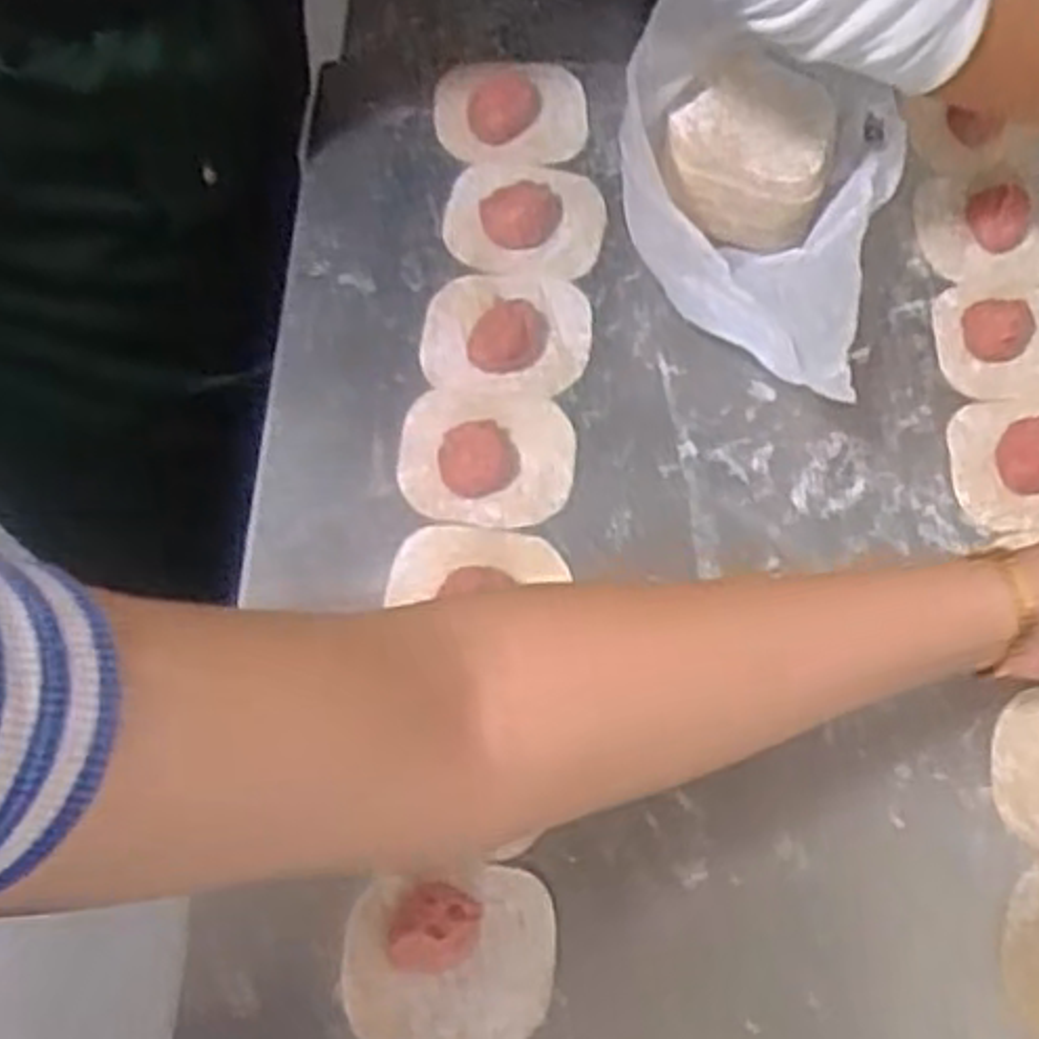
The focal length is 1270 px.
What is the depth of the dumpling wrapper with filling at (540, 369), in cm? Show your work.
Edges: (420, 338), (592, 338)
Real size: about 8.8 cm
Size in pixels = 592 - 420 = 172 px
Depth = focal length * real size / size in pixels = 1270 * 8.8 / 172 = 65.0 cm
